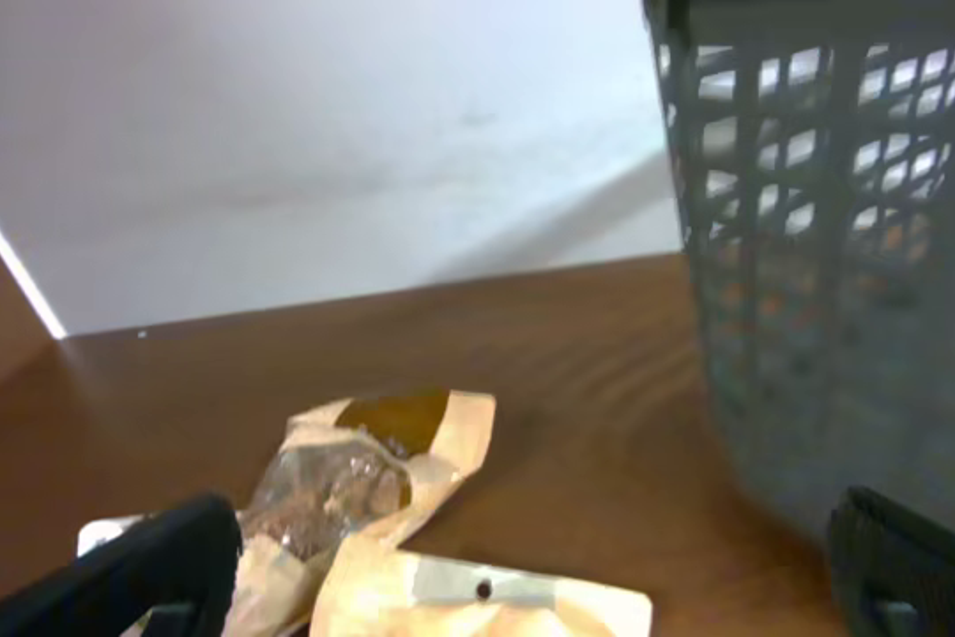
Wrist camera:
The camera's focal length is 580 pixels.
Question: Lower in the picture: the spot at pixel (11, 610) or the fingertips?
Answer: In the picture, the spot at pixel (11, 610) appears lower than the fingertips.

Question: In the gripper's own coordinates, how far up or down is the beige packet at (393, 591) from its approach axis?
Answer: Just 157 mm down.

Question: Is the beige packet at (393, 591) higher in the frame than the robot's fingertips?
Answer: No.

